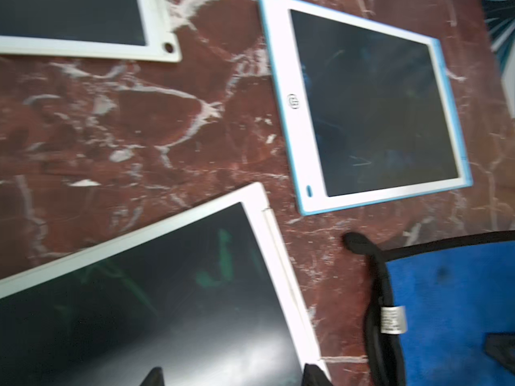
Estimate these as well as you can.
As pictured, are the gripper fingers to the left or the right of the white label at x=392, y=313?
left

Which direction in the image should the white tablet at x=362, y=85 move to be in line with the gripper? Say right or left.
left

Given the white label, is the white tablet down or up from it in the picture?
up

